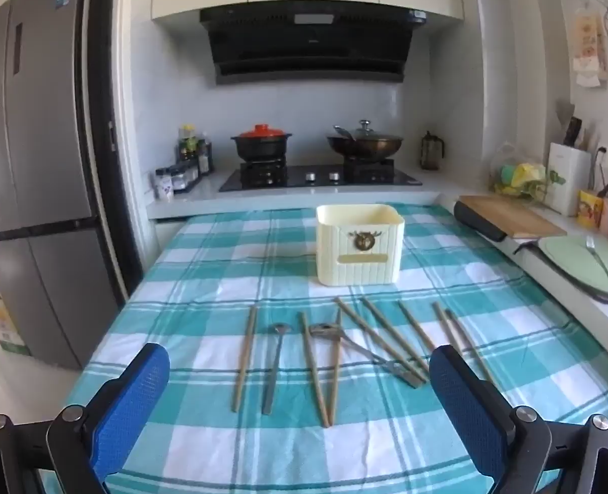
[request] camera to the spot at pixel [191, 50] distance pls
Reply in plain English.
[reply] Roughly 1.242 m from the viewpoint.
[request] camera to the spot at pixel [240, 131] distance pls
Reply in plain English.
[reply] Roughly 1.429 m from the viewpoint.
[request] camera to the spot at pixel [519, 425] distance pls
Reply in plain English.
[reply] Roughly 0.060 m from the viewpoint.
[request] camera to the spot at pixel [480, 97] distance pls
Reply in plain English.
[reply] Roughly 0.974 m from the viewpoint.
[request] camera to the spot at pixel [56, 282] distance pls
Reply in plain English.
[reply] Roughly 1.000 m from the viewpoint.
[request] camera to the spot at pixel [234, 232] distance pls
Reply in plain English.
[reply] Roughly 0.858 m from the viewpoint.
[request] What's the range from the camera to the spot at pixel [488, 334]? Reply in plain English.
[reply] About 0.431 m from the camera.
[request] Distance, the spot at pixel [240, 131] to the spot at pixel [488, 334]? Reply in plain English.
[reply] Close to 1.365 m.
